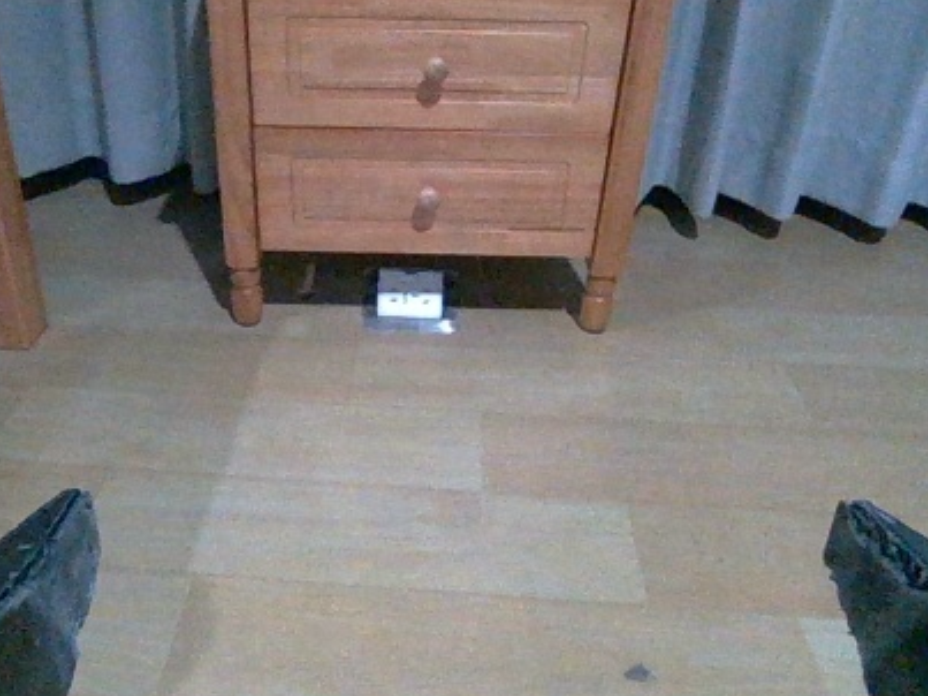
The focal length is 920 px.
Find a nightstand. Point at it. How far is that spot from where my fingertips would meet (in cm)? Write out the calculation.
Where the fingertips would meet: pixel (457, 532), depth ≈ 10.2 cm
Nightstand: pixel (440, 31), depth ≈ 89.9 cm
Forward = object depth - fingertip depth = 89.9 - 10.2 = 79.7 cm
Right of the fingertips ≈ 5.4 cm
Down from the fingertips ≈ -32.2 cm
Straight-line distance = sqrt(forward^2 + right^2 + down^2) = sqrt(79.7^2 + 5.4^2 + (-32.2)^2) = 86.1 cm
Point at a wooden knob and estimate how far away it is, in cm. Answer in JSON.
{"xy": [427, 208], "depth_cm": 99.5}
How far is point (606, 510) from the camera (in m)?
0.847
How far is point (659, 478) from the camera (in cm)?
88.6
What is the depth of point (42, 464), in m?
0.901
